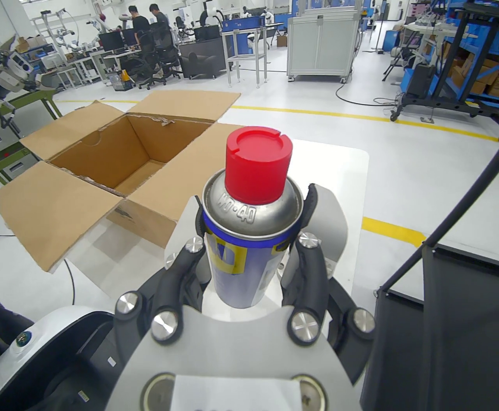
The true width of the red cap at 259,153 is 2.9 cm.
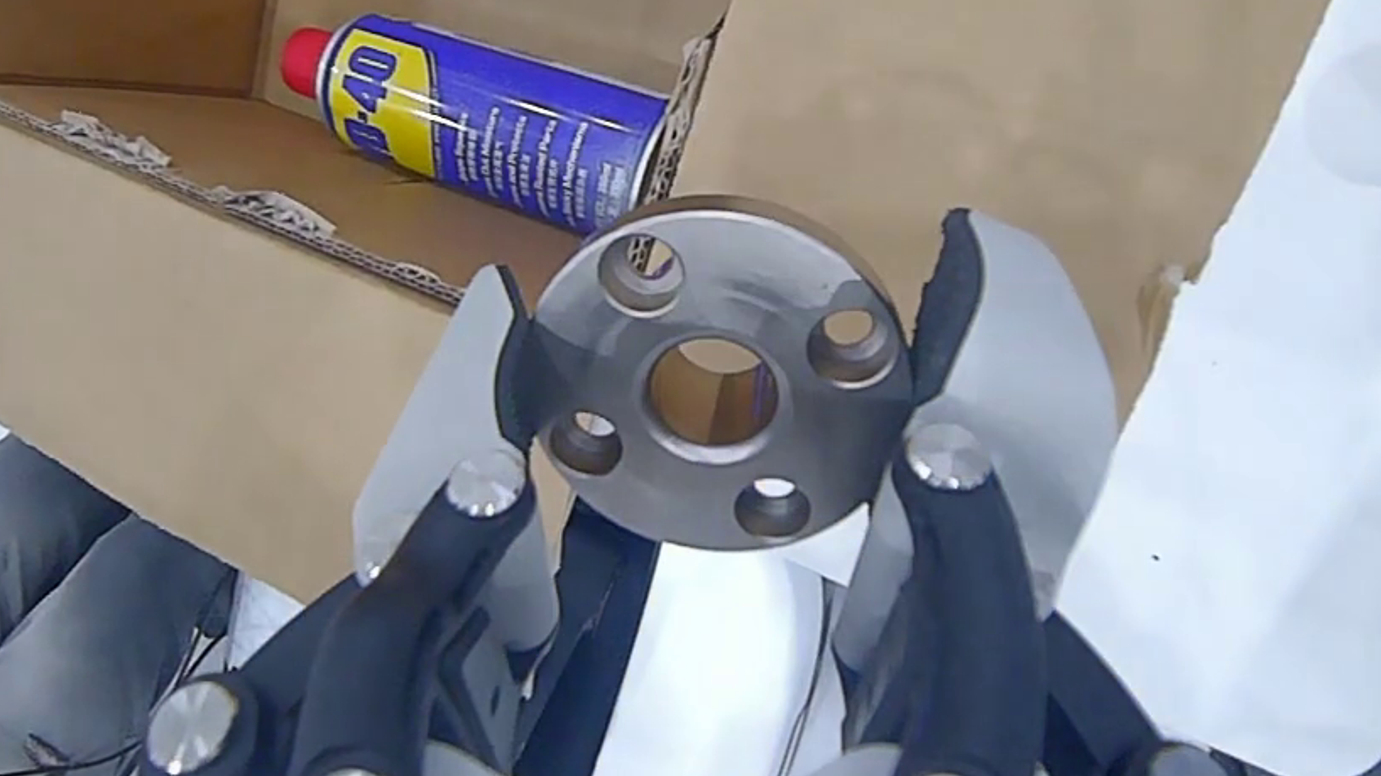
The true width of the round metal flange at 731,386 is 5.1 cm.
